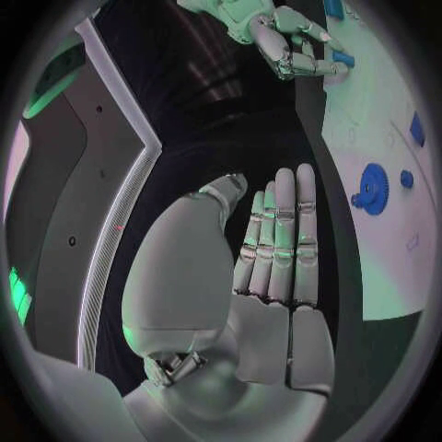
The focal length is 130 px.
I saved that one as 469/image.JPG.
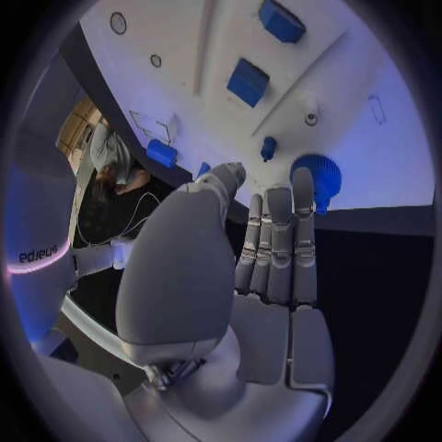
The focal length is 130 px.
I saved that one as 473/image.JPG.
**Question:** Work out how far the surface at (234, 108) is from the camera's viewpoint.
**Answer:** about 9.8 centimeters

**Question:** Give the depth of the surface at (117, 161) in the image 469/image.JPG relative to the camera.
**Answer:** about 110.1 centimeters

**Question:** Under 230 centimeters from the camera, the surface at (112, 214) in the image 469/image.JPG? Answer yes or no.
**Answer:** yes

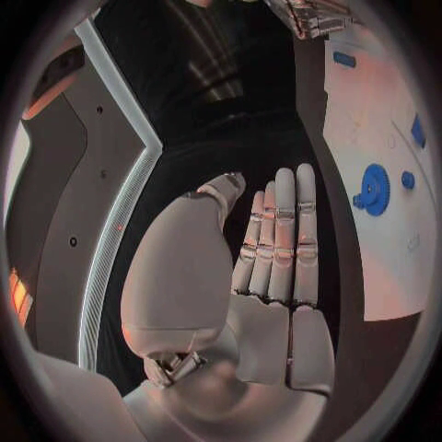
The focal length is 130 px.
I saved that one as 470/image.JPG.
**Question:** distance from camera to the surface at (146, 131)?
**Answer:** about 136.1 centimeters

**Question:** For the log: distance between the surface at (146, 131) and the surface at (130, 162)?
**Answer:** about 43.8 centimeters

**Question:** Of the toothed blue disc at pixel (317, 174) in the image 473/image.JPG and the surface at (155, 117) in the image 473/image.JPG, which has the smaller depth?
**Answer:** the toothed blue disc at pixel (317, 174) in the image 473/image.JPG

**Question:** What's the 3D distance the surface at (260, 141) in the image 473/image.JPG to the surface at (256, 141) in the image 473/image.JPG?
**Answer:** about 0.4 centimeters

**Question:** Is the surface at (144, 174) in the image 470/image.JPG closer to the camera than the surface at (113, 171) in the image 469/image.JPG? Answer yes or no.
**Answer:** no

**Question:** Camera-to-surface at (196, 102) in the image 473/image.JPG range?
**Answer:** about 11.0 centimeters

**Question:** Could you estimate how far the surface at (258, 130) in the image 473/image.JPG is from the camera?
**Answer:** about 11.2 centimeters

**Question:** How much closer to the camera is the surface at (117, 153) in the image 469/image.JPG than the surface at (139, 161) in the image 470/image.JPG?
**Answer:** 23.7 centimeters

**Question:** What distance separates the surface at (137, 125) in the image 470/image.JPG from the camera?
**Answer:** about 124.8 centimeters

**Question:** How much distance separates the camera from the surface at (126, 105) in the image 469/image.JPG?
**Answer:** about 108.7 centimeters

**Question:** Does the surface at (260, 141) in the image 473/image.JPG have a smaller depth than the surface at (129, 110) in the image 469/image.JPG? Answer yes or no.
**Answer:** yes

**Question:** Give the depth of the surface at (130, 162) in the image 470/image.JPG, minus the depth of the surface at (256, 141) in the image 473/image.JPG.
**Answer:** 110.9 centimeters

